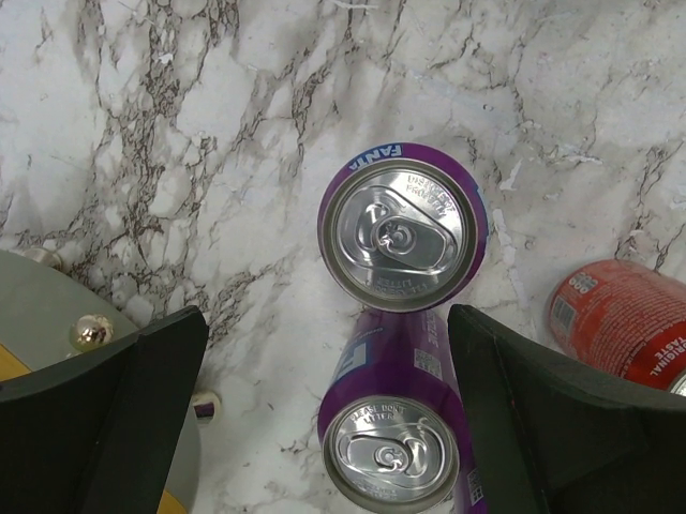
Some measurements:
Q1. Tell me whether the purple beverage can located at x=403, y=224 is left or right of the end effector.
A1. Right

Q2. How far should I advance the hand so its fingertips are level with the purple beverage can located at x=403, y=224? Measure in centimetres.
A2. Approximately 2.1 cm

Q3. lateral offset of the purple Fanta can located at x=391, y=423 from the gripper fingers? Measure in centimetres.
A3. 2.4 cm right

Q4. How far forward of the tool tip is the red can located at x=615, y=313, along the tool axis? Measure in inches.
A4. Approximately 0.7 in

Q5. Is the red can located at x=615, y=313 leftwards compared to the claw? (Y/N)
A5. N

